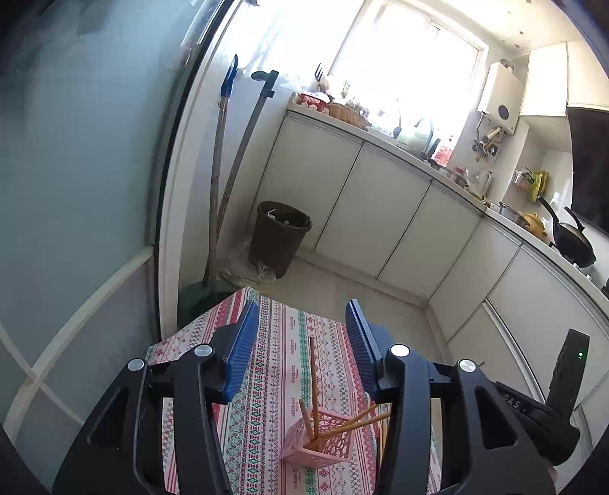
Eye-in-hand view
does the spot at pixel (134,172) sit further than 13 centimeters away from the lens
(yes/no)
Yes.
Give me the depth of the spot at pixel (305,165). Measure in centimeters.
Approximately 111.6 centimeters.
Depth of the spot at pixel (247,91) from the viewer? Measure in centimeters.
Approximately 56.6 centimeters.
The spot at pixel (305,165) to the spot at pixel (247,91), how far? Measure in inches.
Approximately 22.8 inches.
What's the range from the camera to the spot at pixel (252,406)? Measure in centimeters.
Approximately 33.1 centimeters.
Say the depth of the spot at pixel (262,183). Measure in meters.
Approximately 1.185 meters.
